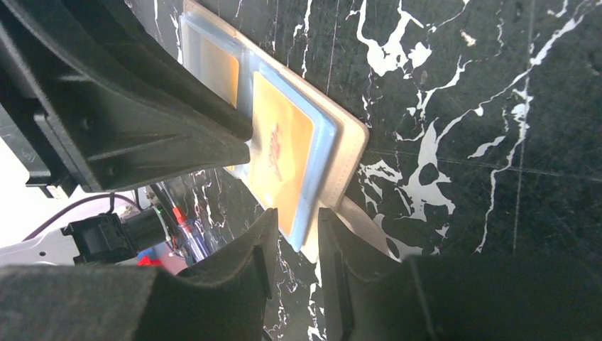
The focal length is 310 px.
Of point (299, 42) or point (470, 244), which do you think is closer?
point (470, 244)

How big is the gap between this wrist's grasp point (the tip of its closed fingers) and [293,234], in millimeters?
44

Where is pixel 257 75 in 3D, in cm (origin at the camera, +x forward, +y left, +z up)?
(16.6, 2.4, 5.3)

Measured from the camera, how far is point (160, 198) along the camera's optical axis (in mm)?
524

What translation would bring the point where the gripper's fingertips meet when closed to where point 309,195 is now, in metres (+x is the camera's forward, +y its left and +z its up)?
(0.012, -0.012, 0.007)

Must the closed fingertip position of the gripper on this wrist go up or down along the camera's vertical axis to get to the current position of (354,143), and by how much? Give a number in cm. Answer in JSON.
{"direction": "up", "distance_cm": 3.1}

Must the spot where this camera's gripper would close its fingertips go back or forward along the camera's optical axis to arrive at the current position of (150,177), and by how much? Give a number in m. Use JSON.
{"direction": "forward", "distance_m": 0.019}

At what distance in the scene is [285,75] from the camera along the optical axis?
0.152 m

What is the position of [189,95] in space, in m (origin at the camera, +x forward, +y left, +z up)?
(0.174, 0.063, 0.044)

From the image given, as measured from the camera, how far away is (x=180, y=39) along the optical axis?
234 millimetres

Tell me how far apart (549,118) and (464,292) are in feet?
0.235

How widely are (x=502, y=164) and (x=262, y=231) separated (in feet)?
0.259

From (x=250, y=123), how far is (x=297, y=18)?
0.073 metres

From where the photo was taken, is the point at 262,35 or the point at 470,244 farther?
the point at 262,35

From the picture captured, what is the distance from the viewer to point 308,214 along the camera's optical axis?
168mm

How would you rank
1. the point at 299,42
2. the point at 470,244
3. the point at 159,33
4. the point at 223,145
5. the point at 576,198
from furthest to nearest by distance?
the point at 159,33, the point at 223,145, the point at 299,42, the point at 470,244, the point at 576,198

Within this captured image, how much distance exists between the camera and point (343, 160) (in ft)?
0.453

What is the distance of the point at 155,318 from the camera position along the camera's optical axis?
0.034 m

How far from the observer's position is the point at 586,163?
2.99 inches

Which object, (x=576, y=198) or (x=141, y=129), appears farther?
(x=141, y=129)

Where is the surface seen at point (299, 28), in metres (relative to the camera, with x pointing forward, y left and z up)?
(0.135, 0.001, 0.064)

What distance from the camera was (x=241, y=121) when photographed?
18.7 cm

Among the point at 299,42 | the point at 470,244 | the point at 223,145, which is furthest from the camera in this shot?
the point at 223,145

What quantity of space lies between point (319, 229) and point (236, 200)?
0.139 m

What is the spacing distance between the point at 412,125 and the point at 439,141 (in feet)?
0.037

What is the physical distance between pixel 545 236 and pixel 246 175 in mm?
170

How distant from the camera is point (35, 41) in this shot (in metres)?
0.115
